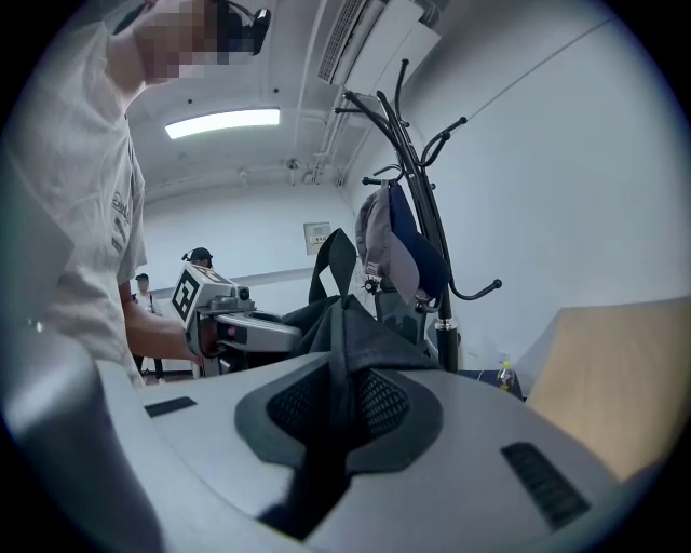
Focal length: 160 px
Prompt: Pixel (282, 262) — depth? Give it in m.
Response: Approximately 2.45m.

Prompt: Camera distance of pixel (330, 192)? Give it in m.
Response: Estimated at 2.81m.

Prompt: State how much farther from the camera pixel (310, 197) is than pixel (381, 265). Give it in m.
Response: Something like 2.33m.

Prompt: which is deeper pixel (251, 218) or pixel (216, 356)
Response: Farther: pixel (251, 218)

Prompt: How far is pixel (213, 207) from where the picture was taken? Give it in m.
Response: Around 2.10m.

